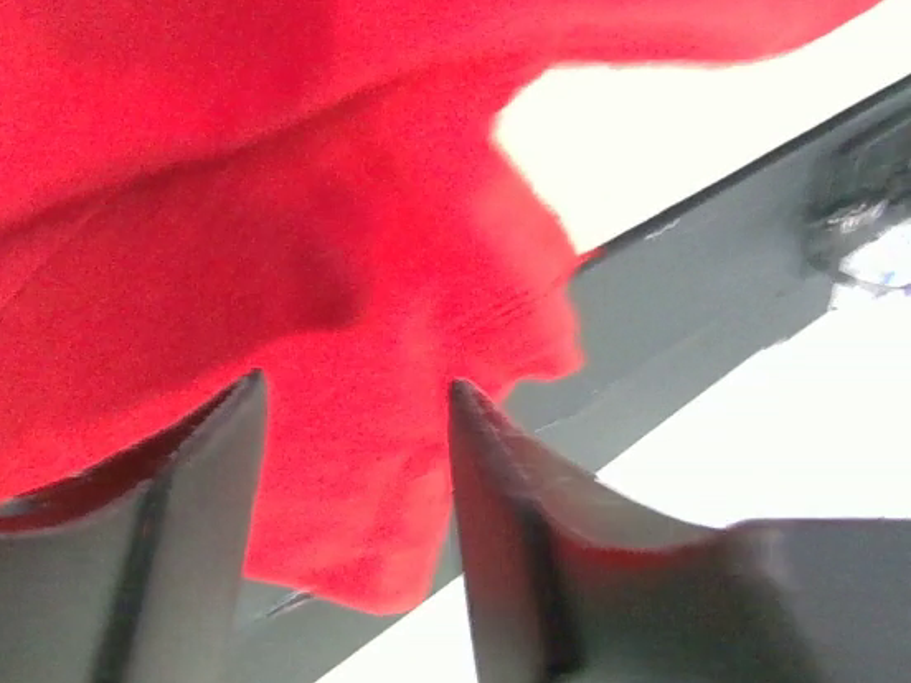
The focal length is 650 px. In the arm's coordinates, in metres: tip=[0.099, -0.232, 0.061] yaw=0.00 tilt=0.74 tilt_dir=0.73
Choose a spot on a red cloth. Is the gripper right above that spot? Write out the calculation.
Red cloth: pixel (172, 152)
Where the gripper would land: (274, 325)
Gap right in the image ≈ -0.022 m
Gap up in the image ≈ 0.049 m
Image right, in the arm's axes = (cos(yaw), sin(yaw)) = (cos(0.00), sin(0.00)) = (1.000, 0.000)
Image up, in the arm's axes = (-sin(yaw), cos(yaw)) = (0.000, 1.000)
Move = gap right × image right + gap up × image up = -0.022 × (1.000, 0.000) + 0.049 × (0.000, 1.000) = (-0.022, 0.049) m
New position = tip + move = (0.099, -0.232) + (-0.022, 0.049) = (0.077, -0.183) m
Distance to move = √((-0.022)² + 0.049²) = 0.054 m
Lined up (within 0.02 m)? 0.054 ≥ 0.02, so no
